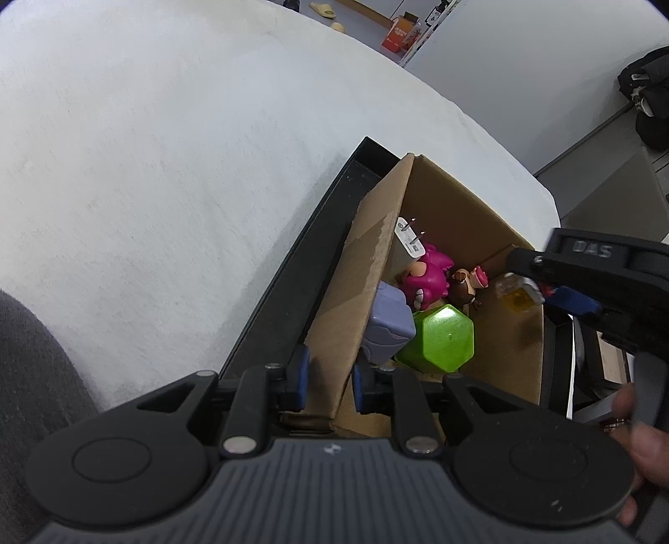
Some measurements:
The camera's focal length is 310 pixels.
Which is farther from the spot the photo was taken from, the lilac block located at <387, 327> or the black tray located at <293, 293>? The black tray.
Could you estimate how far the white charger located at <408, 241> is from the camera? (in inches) 9.3 in.
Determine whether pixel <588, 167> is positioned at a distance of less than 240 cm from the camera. Yep.
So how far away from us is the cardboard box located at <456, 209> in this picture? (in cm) 23.7 cm.
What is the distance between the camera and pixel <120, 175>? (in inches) 8.3 in.
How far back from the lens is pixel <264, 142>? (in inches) 11.5 in.
